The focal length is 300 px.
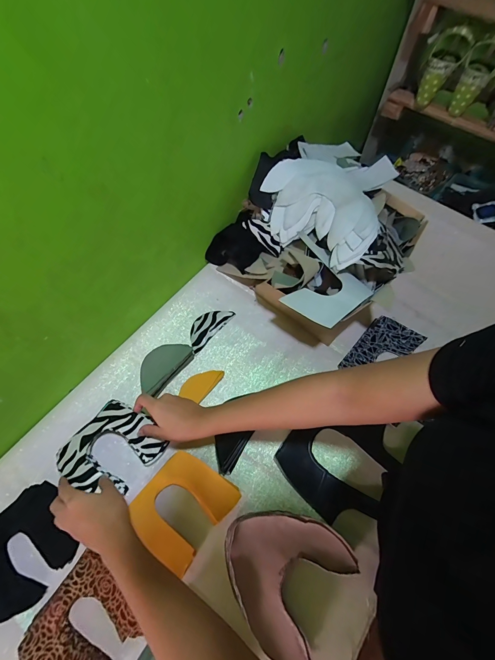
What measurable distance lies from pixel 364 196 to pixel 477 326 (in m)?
0.380

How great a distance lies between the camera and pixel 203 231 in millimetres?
657

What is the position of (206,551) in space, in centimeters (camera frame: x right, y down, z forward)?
(-6.4, 34.3, 47.1)

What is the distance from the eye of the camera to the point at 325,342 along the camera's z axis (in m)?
0.620

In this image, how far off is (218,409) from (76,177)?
0.352 metres

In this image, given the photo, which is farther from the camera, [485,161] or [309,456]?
[485,161]

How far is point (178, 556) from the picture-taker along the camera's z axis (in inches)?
17.45

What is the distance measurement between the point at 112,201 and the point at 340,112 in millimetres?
1078

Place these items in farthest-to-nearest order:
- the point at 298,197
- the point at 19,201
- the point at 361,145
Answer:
the point at 361,145
the point at 298,197
the point at 19,201

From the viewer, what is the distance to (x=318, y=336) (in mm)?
620

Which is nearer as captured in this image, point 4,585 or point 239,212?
point 4,585

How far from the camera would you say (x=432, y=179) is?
951 mm

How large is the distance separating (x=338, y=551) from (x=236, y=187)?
66.1cm

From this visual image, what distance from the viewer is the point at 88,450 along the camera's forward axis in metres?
0.498

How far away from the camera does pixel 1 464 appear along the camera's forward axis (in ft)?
1.729

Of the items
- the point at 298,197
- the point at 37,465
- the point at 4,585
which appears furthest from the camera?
the point at 298,197

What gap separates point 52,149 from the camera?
12.33 inches

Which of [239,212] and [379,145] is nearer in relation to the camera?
[239,212]

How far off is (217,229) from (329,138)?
929 millimetres

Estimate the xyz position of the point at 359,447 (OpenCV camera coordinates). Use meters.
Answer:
(0.198, 0.206, 0.535)

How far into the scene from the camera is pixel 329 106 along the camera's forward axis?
43.43 inches

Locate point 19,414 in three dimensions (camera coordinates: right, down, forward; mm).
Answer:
(-376, 139, 503)

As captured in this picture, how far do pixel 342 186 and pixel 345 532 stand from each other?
2.078ft
